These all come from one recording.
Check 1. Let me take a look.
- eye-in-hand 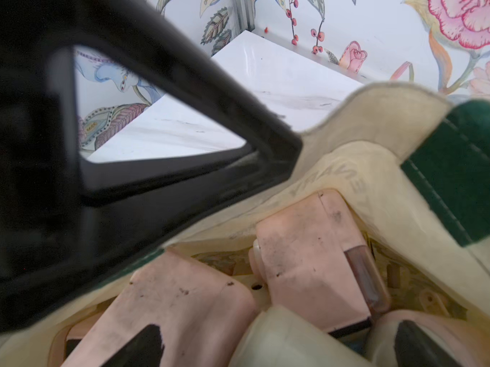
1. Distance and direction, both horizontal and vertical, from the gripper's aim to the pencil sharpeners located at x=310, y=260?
Move 0.020 m right and 0.001 m up.
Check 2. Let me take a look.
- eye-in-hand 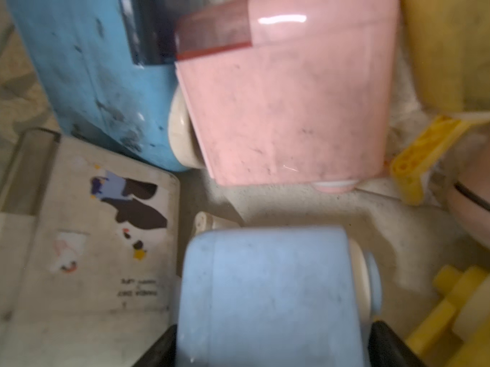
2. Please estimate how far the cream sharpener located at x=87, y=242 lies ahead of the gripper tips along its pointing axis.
Roughly 0.011 m ahead of the tips.
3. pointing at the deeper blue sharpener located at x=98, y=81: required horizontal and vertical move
0.071 m left and 0.086 m up should do it.
